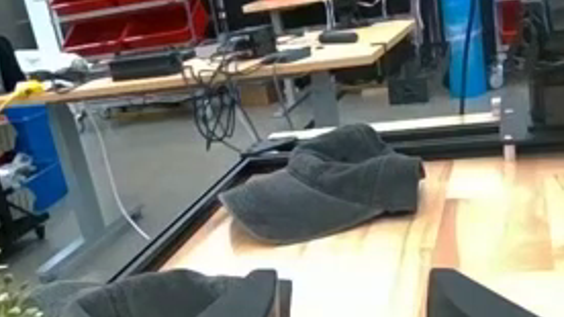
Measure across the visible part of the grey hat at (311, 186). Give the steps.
Physical span ~ 19.5 cm
Edges: (229, 210), (414, 158)
Apparent span = sqrt((414 - 229)**2 + (210 - 158)**2) = 192 px
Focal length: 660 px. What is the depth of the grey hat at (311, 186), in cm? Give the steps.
Depth = focal length * physical span / apparent span = 660 * 19.5 / 192 = 67.0 cm
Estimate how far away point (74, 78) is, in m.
2.64
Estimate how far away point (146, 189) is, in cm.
340.3
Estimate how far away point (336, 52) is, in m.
2.13
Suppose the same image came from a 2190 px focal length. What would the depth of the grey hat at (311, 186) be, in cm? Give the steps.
Depth = focal length * physical span / apparent span = 2190 * 19.5 / 192 = 222.4 cm
